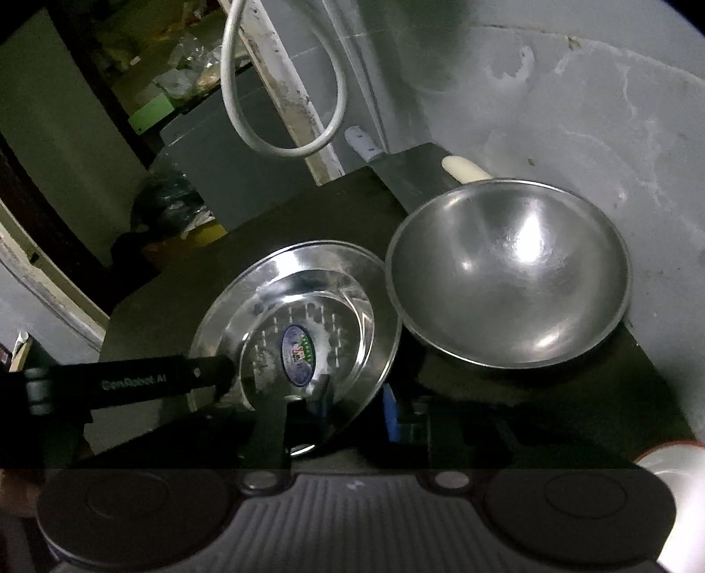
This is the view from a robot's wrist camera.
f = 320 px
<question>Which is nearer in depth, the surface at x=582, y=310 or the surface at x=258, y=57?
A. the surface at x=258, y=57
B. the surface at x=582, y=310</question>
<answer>B</answer>
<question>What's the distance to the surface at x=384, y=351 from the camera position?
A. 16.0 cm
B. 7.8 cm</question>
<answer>A</answer>
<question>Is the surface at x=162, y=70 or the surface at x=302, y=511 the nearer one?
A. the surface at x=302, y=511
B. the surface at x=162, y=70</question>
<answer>A</answer>
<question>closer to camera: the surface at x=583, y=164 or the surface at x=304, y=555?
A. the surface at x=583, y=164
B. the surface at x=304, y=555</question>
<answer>B</answer>
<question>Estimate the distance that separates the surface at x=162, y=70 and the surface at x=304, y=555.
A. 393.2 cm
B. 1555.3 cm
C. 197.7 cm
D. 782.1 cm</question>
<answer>C</answer>
